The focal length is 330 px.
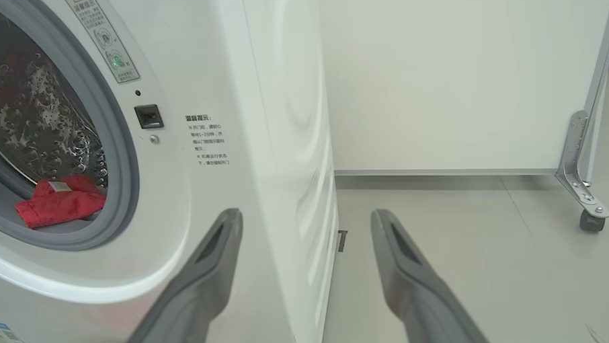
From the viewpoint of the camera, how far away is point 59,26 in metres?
0.25

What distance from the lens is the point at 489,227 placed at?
0.74 meters

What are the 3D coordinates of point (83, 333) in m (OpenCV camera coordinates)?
(-0.309, 0.223, 0.412)

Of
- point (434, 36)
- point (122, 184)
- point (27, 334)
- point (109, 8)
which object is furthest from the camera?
point (434, 36)

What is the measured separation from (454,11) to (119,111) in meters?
0.68

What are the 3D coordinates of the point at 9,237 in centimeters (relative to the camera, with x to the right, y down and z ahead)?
(-36.2, 7.9, 37.1)

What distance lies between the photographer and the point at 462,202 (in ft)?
2.73

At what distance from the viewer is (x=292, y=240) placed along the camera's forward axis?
0.35m

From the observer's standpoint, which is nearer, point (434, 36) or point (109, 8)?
point (109, 8)

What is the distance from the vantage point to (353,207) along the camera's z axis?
0.87 meters

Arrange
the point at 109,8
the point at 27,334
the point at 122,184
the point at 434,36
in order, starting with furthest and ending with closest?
1. the point at 434,36
2. the point at 27,334
3. the point at 122,184
4. the point at 109,8

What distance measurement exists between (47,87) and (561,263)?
0.97 metres

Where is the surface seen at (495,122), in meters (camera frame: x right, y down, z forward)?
(0.428, -0.111, 0.783)

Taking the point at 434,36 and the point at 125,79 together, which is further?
the point at 434,36

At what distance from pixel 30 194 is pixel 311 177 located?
1.269ft

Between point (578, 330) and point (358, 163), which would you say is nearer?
point (578, 330)

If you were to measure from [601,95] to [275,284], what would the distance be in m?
0.83

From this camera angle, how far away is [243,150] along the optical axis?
252mm

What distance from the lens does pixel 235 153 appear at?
0.25 metres

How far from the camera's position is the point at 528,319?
1.708 feet

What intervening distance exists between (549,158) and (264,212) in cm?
80.0

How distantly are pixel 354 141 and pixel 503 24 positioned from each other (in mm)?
380

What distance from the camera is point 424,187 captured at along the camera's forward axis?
2.997 feet
